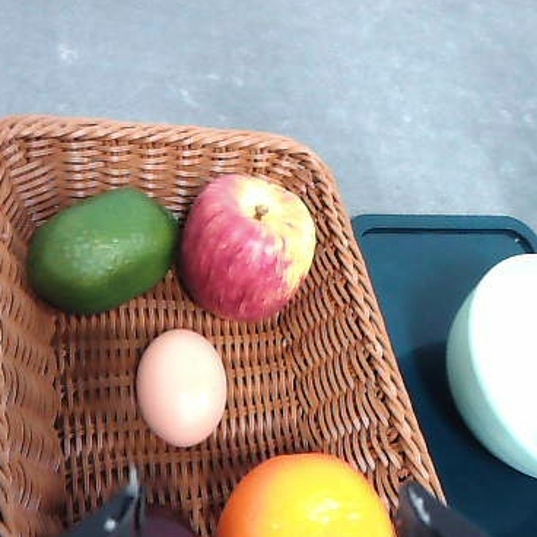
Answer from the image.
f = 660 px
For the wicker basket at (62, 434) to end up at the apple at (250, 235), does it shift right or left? right
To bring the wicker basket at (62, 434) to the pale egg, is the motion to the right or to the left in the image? right
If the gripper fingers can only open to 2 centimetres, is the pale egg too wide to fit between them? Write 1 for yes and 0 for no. 1
